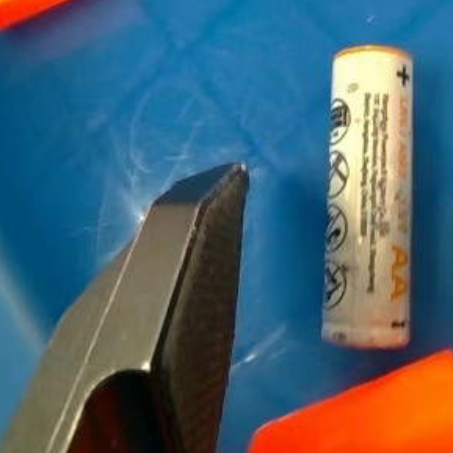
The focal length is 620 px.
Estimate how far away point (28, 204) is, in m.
0.13
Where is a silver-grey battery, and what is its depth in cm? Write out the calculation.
Location: (370, 196)
Edges: (366, 348), (369, 46)
Size in the image = √((369 - 366)² + (348 - 46)²) = 302 px
True size ≈ 5.1 cm
Distance from the camera = focal length × true size / size in the image = 620 × 5.1 / 302 = 10.5 cm
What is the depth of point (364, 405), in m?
0.09
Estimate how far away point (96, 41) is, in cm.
13.4
